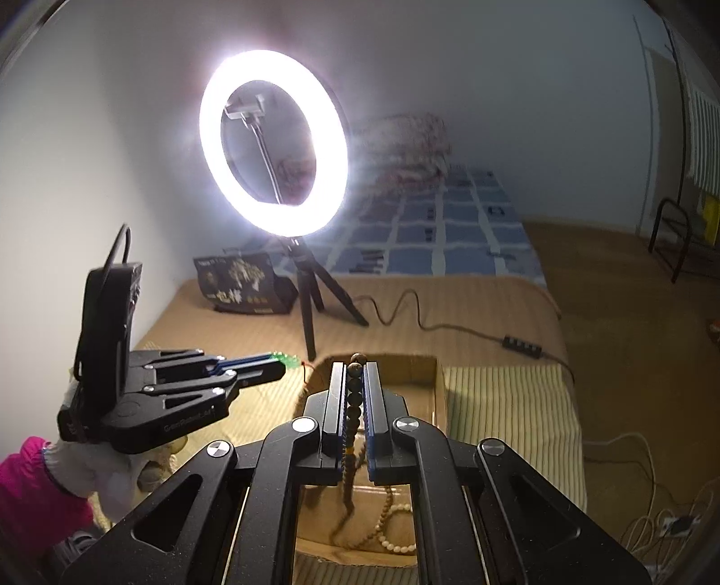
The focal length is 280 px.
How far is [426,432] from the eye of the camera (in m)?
0.074

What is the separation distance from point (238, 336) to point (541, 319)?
23.83 inches

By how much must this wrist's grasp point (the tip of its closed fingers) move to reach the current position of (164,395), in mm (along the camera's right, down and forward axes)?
(-120, 24, 7)

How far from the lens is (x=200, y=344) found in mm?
551

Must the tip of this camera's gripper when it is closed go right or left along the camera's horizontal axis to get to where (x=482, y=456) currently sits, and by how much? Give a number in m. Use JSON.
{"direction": "right", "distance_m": 0.034}

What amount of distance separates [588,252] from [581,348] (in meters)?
0.716

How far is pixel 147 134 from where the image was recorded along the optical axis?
54.0 cm

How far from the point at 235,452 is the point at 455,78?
157.7 cm

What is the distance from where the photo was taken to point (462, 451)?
6.9 centimetres

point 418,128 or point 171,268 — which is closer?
point 171,268

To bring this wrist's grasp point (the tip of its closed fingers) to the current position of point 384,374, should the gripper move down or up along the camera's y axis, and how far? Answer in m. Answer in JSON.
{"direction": "down", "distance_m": 0.070}

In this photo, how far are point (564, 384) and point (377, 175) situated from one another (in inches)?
39.17

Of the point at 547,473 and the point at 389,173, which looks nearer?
the point at 547,473

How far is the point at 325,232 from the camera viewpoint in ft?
2.933

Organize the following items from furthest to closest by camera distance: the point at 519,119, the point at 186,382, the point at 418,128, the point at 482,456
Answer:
1. the point at 519,119
2. the point at 418,128
3. the point at 186,382
4. the point at 482,456

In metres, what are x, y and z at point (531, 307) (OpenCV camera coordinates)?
(0.338, 0.015, 0.452)

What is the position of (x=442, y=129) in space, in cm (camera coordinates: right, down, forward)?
(34.8, -67.4, 91.1)

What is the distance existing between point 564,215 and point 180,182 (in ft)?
6.284

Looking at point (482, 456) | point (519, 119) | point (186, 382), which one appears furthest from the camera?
point (519, 119)

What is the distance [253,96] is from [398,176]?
2.888ft

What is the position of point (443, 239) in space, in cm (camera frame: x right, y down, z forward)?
(24.7, -16.7, 73.0)

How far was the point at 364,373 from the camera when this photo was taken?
0.370 ft

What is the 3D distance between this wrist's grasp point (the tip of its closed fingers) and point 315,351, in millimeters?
359

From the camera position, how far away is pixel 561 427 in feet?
0.857

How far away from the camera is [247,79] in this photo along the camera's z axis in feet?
0.741

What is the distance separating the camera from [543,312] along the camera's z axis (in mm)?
435

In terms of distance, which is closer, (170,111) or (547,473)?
(547,473)
